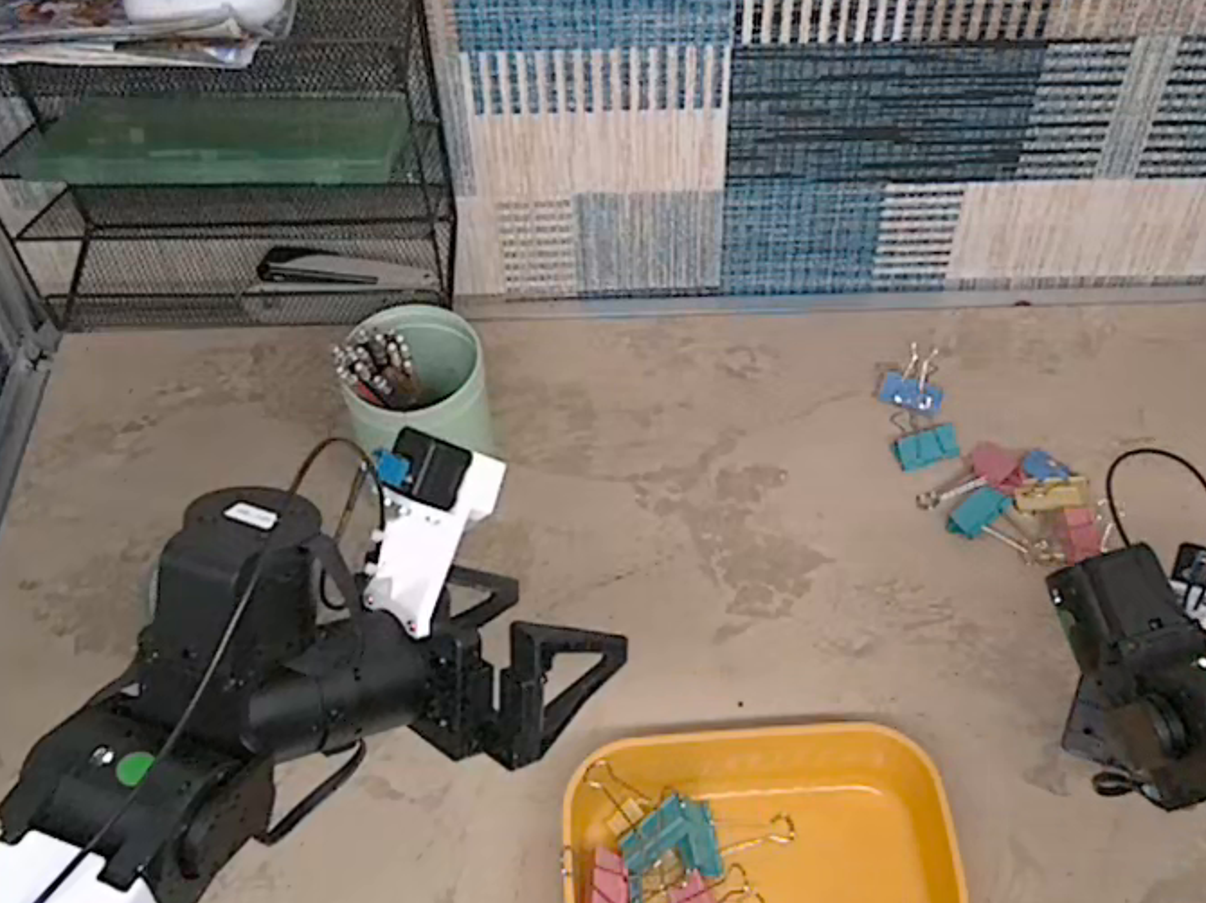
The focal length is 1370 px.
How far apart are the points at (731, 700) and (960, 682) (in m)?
0.168
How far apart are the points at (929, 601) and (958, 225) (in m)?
0.368
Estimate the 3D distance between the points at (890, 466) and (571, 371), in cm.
28.6
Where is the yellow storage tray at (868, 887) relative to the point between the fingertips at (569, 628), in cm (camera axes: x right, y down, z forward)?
18.7, 19.3, 16.7
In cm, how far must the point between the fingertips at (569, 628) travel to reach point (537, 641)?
10.1
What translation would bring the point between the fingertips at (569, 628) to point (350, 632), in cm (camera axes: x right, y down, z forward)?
-9.8, -1.1, -8.9
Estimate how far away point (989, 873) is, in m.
0.905
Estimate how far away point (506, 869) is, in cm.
90.3
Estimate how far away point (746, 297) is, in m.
1.272
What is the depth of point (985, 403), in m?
1.163
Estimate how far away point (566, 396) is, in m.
1.166
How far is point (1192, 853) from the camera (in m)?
0.907
